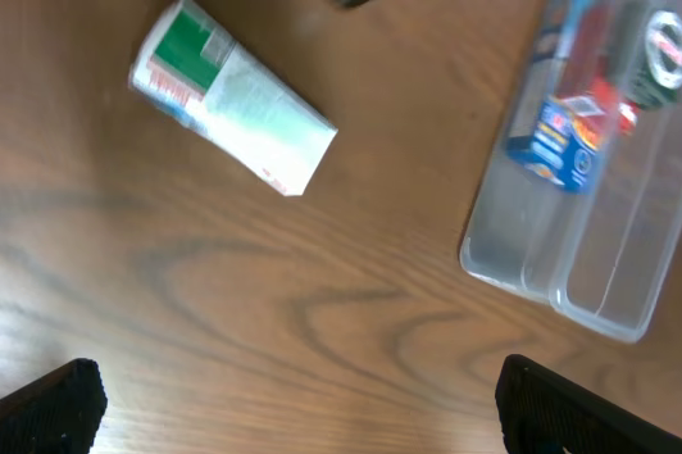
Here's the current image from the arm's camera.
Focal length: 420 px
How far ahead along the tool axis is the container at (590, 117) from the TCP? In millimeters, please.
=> 286 mm more.
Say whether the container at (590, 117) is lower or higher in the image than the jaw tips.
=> The container at (590, 117) is higher in the image.
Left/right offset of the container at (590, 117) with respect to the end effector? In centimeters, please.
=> Roughly 25.4 cm right.
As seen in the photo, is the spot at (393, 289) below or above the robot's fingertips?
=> The spot at (393, 289) appears above the robot's fingertips in the photo.
